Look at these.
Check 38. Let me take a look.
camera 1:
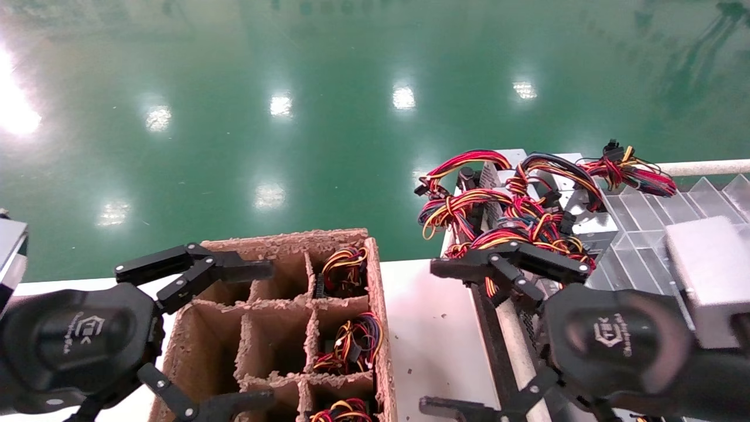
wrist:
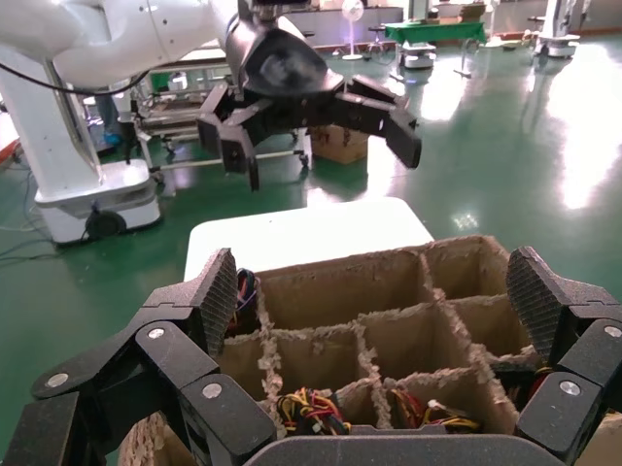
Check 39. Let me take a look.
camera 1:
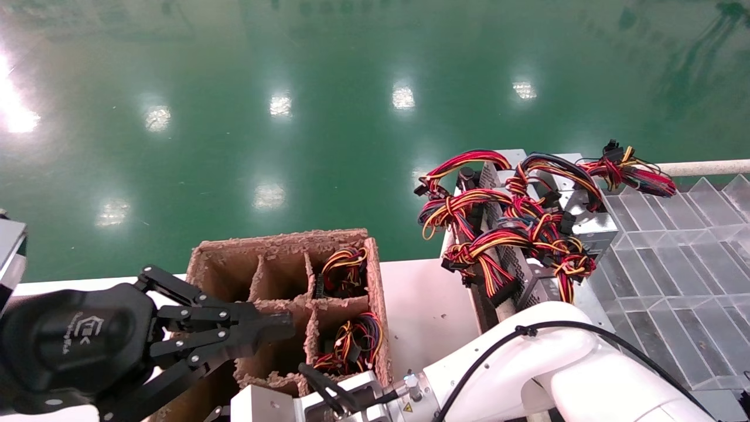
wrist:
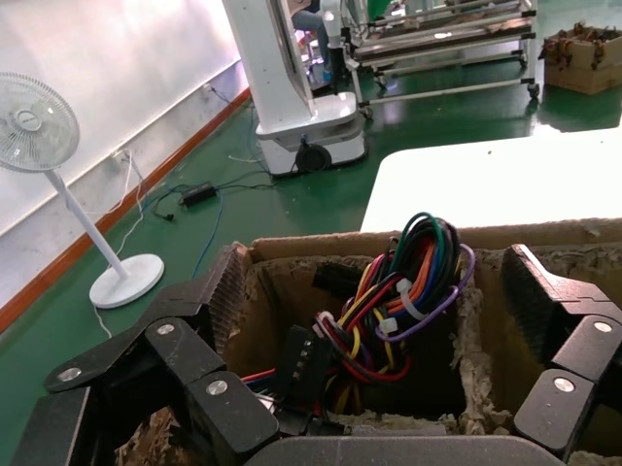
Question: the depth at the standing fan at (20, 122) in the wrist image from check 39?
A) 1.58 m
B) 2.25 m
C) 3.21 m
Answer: A

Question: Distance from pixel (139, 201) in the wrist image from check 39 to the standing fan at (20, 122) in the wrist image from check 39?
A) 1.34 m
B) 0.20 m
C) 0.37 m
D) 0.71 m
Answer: A

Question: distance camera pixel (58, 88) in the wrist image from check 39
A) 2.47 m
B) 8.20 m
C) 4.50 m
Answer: A

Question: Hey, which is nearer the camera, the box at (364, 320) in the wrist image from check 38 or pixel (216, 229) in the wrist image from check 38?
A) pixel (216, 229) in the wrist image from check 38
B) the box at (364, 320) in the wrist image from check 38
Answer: B

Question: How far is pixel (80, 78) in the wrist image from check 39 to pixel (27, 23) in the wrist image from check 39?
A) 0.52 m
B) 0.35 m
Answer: B

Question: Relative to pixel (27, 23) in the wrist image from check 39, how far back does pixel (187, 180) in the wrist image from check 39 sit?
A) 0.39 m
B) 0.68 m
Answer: B

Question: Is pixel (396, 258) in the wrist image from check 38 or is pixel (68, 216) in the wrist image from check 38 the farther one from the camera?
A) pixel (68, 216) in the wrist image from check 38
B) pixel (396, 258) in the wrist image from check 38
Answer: A

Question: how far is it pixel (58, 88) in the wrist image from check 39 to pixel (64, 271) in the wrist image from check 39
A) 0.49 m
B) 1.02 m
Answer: B

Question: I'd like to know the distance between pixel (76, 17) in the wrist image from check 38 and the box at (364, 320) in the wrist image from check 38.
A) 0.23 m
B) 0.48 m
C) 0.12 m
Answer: B

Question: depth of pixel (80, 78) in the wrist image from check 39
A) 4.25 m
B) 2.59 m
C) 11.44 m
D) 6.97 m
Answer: B

